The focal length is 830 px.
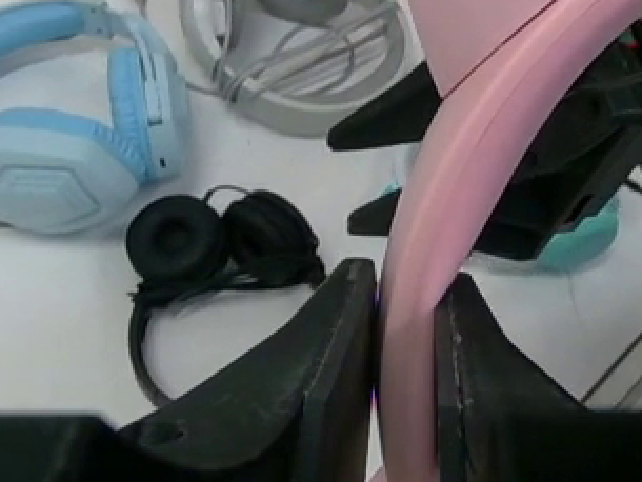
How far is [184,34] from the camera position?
0.727 metres

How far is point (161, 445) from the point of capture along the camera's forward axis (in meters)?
0.076

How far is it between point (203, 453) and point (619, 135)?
229 mm

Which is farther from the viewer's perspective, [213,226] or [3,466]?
[213,226]

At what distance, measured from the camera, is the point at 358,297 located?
12.9 centimetres

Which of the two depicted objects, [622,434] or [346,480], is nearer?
[622,434]

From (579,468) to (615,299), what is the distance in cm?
68.5

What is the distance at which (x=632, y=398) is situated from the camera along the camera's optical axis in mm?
626

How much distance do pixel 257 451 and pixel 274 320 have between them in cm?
55.1

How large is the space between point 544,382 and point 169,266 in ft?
1.671

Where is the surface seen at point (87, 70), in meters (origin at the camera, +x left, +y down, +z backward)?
(0.196, -0.146, -0.728)

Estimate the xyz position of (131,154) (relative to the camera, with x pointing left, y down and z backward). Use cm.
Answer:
(12.9, -6.0, -59.2)

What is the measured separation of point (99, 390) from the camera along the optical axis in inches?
22.64

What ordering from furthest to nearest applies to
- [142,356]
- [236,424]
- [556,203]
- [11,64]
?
[11,64]
[142,356]
[556,203]
[236,424]

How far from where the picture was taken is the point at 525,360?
0.323ft

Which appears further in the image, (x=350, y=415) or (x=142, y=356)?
(x=142, y=356)

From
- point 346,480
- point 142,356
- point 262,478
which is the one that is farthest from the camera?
point 142,356

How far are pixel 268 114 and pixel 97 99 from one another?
0.140 m

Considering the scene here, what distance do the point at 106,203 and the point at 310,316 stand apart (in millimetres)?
493

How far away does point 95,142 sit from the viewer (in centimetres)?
57.0

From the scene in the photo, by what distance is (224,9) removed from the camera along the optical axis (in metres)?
0.691

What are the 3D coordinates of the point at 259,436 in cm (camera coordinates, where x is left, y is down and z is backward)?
(0.5, 1.8, -7.7)

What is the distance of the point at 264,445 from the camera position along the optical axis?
73 millimetres
